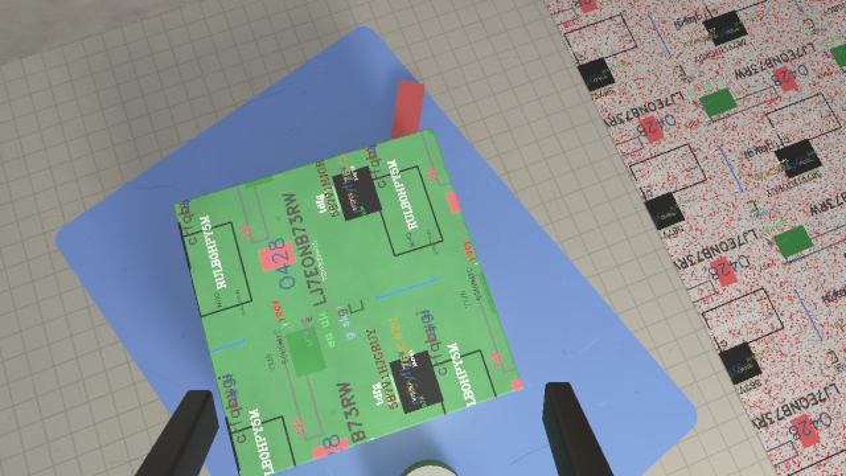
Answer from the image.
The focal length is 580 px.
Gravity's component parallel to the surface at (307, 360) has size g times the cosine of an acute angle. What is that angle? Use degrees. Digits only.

90

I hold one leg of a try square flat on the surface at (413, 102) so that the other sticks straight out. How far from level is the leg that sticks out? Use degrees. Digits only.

89

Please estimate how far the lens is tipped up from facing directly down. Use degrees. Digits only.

13

